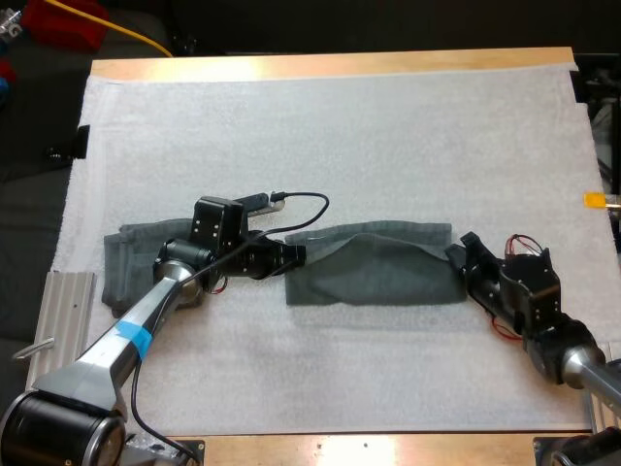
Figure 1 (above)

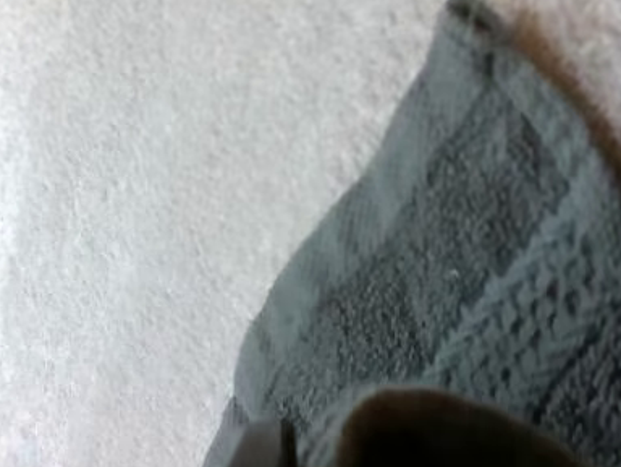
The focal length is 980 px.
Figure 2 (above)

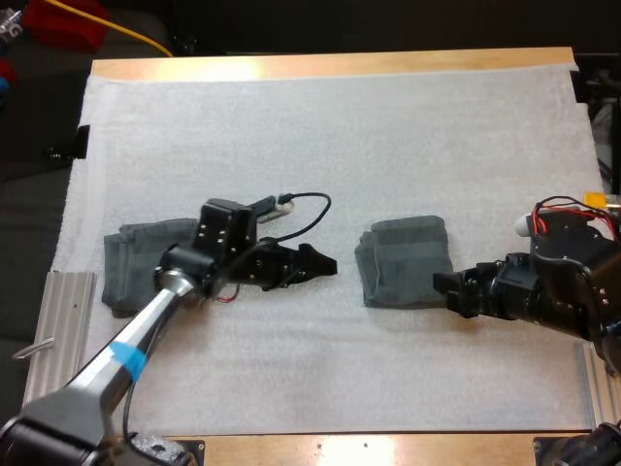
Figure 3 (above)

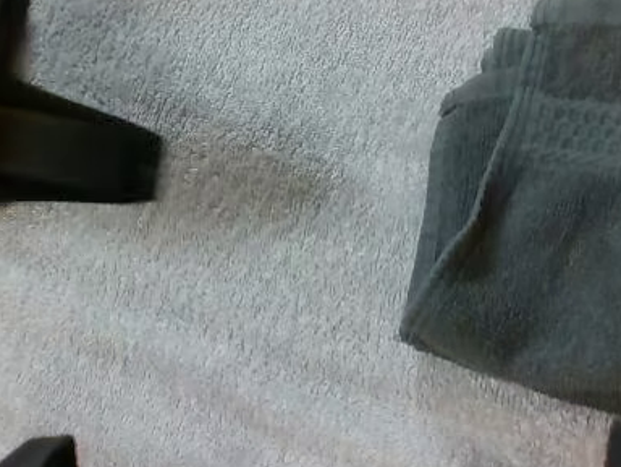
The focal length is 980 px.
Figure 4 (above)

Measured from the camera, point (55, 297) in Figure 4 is 50.6 cm away.
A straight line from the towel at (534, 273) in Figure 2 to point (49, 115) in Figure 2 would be 29.4 cm long.
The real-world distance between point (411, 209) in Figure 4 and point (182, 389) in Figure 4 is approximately 13.6 cm.
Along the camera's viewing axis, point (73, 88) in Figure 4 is 53.7 cm out.
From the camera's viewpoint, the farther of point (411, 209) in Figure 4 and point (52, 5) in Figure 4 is point (52, 5) in Figure 4.
